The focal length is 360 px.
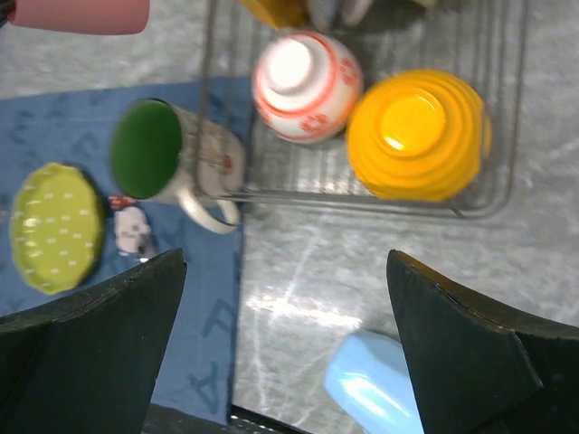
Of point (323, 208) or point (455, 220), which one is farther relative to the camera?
point (323, 208)

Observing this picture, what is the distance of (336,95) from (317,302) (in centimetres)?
21.4

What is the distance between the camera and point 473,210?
0.329m

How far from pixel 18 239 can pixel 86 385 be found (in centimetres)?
62.4

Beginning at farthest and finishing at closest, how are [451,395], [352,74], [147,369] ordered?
[352,74]
[147,369]
[451,395]

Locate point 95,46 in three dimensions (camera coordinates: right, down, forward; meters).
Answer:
(-0.312, -0.261, 0.545)

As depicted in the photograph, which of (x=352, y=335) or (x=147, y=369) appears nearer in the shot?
(x=147, y=369)

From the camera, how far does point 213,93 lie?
0.448 m

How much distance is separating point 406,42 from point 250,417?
44.8cm

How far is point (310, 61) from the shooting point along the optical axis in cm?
31.2

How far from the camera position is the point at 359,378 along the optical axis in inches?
11.55

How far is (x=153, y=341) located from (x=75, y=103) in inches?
22.37

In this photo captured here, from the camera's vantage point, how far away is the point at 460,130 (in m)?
0.283

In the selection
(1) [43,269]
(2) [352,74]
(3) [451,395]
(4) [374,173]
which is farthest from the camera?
(1) [43,269]

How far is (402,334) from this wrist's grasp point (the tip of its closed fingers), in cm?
5.4

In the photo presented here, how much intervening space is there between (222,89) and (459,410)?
1.422 ft

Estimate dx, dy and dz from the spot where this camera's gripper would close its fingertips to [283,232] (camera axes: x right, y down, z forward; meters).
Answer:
(-0.009, 0.002, 0.257)

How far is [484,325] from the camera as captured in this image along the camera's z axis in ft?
0.240

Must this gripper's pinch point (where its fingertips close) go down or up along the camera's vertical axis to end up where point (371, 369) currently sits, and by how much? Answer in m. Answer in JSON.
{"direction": "down", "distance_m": 0.109}

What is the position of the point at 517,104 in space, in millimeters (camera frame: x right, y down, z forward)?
(200, -100, 318)

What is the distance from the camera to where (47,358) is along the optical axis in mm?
70

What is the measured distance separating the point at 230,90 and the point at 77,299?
0.388 meters

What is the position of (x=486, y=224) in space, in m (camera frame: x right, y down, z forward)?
(0.175, 0.009, 0.326)

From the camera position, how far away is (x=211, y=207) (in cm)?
43.8

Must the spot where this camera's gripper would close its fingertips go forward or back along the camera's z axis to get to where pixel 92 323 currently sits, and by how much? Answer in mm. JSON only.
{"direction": "back", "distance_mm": 64}

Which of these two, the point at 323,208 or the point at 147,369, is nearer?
the point at 147,369

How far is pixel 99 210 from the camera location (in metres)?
0.502
